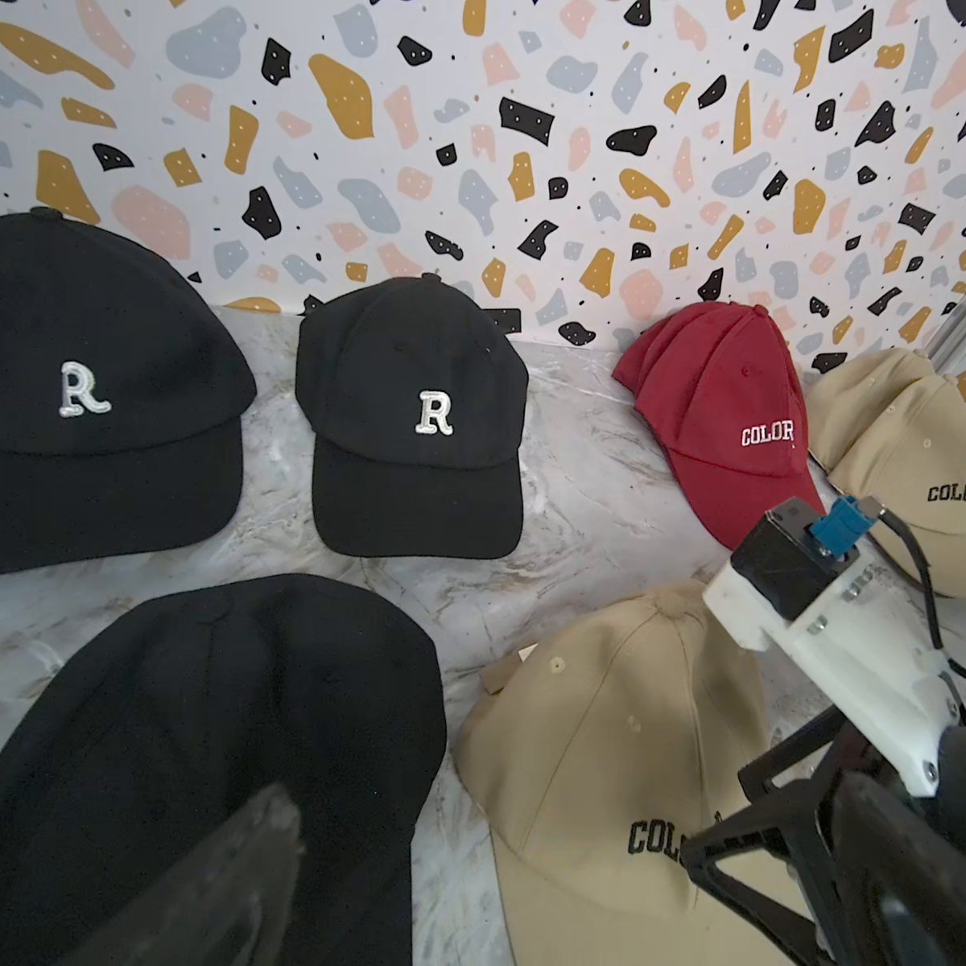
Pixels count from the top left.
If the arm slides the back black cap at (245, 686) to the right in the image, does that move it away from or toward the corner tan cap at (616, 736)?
toward

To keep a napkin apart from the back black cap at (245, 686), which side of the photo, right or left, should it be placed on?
right

